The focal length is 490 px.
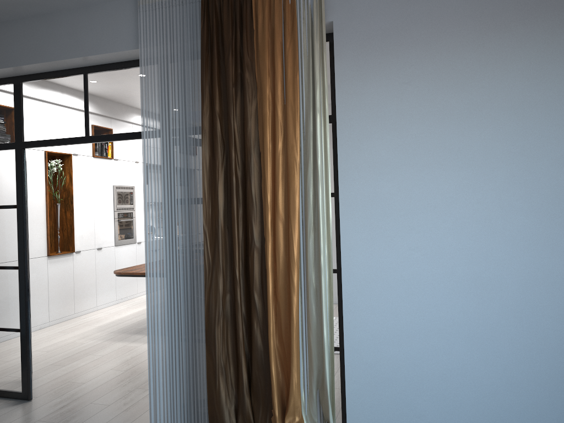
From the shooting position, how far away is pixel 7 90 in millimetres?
4121

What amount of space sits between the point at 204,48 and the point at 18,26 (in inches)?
67.4

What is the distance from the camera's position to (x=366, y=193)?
3006 millimetres

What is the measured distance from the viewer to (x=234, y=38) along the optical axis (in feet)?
10.4

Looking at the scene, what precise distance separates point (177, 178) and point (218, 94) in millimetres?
642

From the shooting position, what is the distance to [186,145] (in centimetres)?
334

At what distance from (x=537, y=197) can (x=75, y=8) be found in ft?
11.2

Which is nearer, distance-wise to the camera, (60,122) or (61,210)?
(60,122)

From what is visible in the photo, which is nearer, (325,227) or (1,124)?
(325,227)

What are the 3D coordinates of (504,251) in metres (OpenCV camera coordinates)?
(1.26, 0.30, 2.78)

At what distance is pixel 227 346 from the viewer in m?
3.10

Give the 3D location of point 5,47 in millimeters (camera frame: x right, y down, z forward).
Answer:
(-2177, -1190, 3848)

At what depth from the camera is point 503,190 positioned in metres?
2.78

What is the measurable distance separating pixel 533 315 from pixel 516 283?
191 mm

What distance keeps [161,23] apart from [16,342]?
288 centimetres

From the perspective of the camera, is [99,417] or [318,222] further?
[99,417]

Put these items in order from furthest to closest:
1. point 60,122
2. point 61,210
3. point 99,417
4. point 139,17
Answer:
1. point 61,210
2. point 60,122
3. point 99,417
4. point 139,17

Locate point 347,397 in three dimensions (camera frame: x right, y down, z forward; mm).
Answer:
(410, 1238, 3043)

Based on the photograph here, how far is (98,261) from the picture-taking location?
301 inches

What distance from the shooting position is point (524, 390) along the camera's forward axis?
2744 mm

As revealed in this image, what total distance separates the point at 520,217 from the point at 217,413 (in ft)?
7.05

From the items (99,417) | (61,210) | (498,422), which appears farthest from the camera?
(61,210)

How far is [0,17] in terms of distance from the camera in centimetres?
377
